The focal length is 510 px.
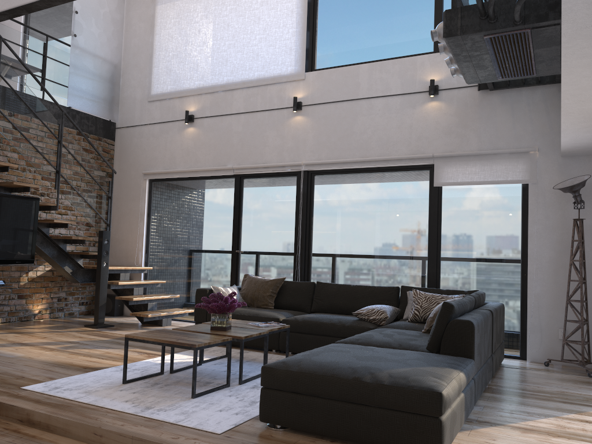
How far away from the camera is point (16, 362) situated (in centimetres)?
422

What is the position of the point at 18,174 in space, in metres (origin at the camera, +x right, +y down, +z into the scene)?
(-3.55, -0.71, 6.56)

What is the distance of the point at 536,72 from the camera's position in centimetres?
402

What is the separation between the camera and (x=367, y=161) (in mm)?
6034

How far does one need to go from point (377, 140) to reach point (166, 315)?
3483 mm

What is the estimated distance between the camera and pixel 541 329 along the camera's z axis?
5085 millimetres

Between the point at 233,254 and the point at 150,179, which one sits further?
the point at 150,179

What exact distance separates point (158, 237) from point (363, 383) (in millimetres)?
5525

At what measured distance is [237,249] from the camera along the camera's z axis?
6873 mm

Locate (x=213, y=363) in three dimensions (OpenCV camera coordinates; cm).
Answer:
(-72, 116, 445)

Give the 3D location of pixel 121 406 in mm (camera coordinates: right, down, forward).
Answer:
(-1059, 1071, 3114)

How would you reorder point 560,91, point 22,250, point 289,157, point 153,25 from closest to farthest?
1. point 560,91
2. point 22,250
3. point 289,157
4. point 153,25

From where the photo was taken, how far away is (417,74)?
5839 millimetres

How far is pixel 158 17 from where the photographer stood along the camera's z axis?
7715 mm

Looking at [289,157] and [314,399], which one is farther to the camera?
[289,157]

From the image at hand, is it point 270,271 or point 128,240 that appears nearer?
point 270,271

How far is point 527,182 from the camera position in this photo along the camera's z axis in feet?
17.1

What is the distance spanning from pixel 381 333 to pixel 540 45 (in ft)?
7.73

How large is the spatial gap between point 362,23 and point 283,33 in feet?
3.47

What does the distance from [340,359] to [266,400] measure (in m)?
0.47

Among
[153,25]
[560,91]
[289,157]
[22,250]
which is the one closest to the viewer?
[560,91]

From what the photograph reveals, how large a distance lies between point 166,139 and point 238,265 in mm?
2219

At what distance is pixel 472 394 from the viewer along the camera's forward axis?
3.16m
